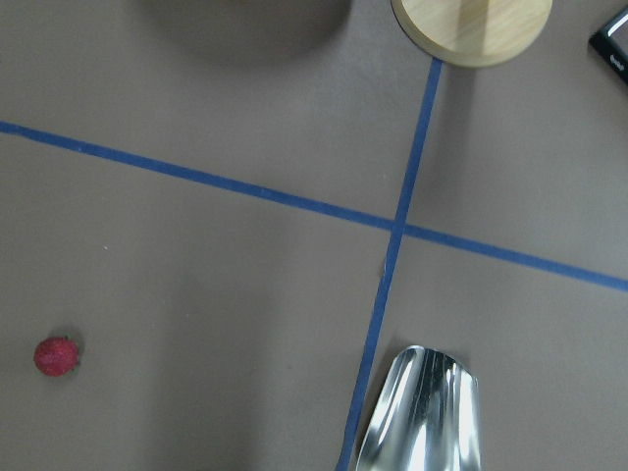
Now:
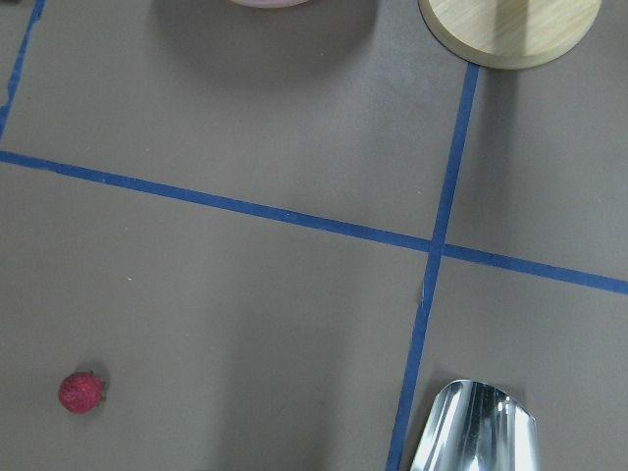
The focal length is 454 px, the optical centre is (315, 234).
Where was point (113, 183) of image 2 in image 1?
[88, 154]
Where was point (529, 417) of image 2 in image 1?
[472, 378]
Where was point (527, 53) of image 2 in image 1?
[485, 53]
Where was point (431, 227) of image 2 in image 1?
[394, 208]
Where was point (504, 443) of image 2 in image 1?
[450, 400]
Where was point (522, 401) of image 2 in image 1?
[467, 366]
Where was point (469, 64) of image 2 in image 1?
[433, 59]
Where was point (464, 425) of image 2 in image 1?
[416, 385]
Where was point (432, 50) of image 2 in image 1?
[401, 44]
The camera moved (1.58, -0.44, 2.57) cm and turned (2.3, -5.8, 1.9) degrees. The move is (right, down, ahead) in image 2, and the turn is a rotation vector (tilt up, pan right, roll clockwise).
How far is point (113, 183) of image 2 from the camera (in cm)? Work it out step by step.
Match in image 1: (88, 154)
Lens distortion: small
With the camera's turn undone = (88, 154) rotated by (-2.3, 5.8, -1.9) degrees = (142, 182)
Parallax in x = 142 − 113 = 29 px
Pixels from centre = 142 − 315 = -173 px
Depth = (focal length × move right − pixels from centre × move ahead) ÷ parallax = (454 × 1.58 − (-173) × 2.57) ÷ 29 = (717.32 − (-444.61)) ÷ 29 = 1161.93 ÷ 29 = 40.1 cm
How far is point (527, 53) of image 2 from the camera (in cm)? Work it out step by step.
Match in image 1: (485, 53)
Lens distortion: small
With the camera's turn undone = (485, 53) rotated by (-2.3, 5.8, -1.9) degrees = (530, 60)
Parallax in y = 60 − 53 = 7 px, too small to triangulate
Estimated depth ≈ 36.4 cm
